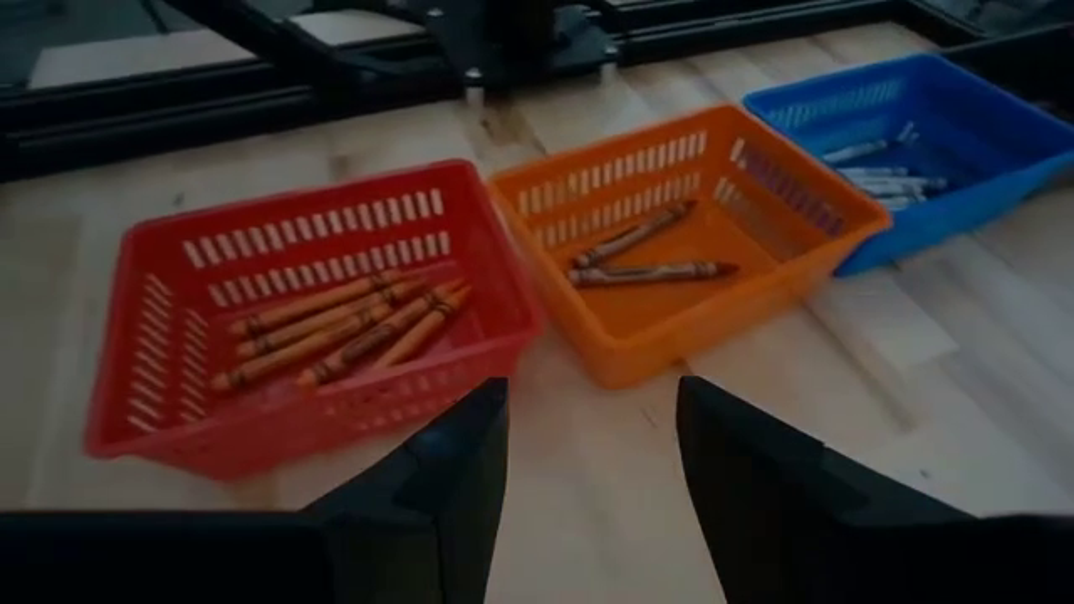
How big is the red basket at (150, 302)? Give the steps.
Real span ≈ 15.1 cm
Opposite edges: (97, 367), (526, 283)
Span in pixels = sqrt((526 - 97)^2 + (367 - 283)^2) = 437 px
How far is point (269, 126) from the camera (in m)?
0.368
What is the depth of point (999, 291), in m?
0.293
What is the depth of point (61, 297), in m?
0.274
